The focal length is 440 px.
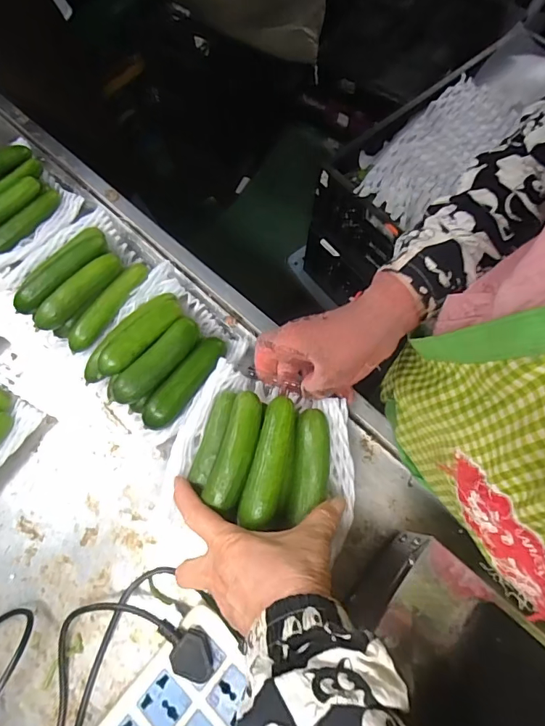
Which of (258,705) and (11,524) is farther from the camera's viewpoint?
(11,524)

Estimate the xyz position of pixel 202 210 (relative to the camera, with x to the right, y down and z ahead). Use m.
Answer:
(-0.264, -0.576, 1.596)

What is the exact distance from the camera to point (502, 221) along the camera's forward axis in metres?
0.337

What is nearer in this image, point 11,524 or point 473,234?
point 473,234

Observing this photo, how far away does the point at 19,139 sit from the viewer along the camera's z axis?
1.828ft

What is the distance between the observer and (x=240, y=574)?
313 millimetres

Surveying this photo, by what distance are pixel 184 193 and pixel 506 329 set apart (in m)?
1.516

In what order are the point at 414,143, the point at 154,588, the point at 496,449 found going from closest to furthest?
1. the point at 496,449
2. the point at 154,588
3. the point at 414,143

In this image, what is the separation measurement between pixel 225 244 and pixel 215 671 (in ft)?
4.783

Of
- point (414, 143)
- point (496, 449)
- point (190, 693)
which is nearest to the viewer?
point (496, 449)

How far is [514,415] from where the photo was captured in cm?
25.9

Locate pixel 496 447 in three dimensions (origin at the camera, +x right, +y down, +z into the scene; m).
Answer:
(0.136, 0.050, 0.282)

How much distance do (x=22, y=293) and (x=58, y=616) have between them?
32.0cm

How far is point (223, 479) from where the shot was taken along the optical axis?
0.366 meters

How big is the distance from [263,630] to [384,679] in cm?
6.7

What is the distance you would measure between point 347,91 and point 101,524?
5.083 feet

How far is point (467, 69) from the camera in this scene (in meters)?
0.927

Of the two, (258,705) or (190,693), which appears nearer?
(258,705)

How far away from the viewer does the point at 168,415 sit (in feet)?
1.426

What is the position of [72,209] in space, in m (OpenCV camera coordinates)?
(-0.250, -0.192, 0.522)

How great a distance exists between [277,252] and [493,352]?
4.880ft

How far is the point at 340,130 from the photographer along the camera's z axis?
155.5cm

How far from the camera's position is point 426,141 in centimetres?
86.9
